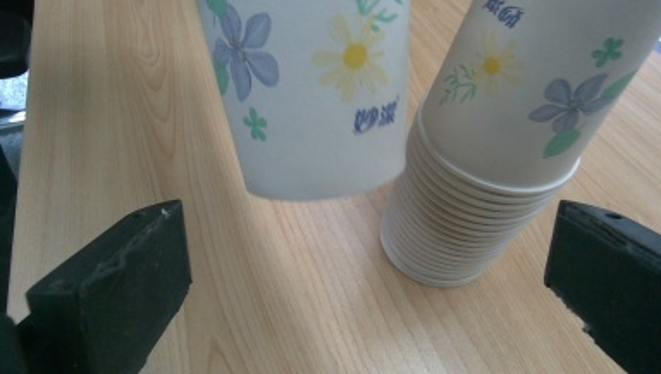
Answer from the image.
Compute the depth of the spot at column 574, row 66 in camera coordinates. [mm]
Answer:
109 mm
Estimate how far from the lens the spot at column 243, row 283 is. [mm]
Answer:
219 mm
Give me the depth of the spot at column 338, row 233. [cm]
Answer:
24.3 cm
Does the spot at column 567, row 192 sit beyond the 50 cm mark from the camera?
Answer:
no
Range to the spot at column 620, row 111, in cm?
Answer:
33.5 cm
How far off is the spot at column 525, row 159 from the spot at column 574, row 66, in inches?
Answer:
1.4 in
